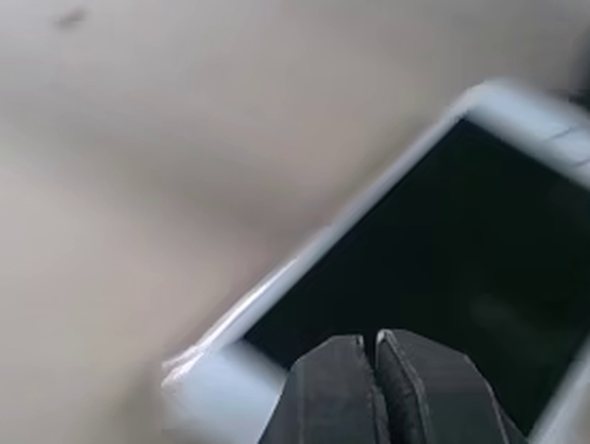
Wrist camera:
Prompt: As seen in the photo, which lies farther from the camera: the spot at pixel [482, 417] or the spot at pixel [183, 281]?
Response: The spot at pixel [183, 281].

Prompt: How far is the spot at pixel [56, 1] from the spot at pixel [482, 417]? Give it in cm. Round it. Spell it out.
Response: Sixteen centimetres.

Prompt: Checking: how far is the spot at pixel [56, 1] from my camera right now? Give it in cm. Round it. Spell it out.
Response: Twenty centimetres.

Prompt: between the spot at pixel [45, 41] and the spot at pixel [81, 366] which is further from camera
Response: The spot at pixel [45, 41].

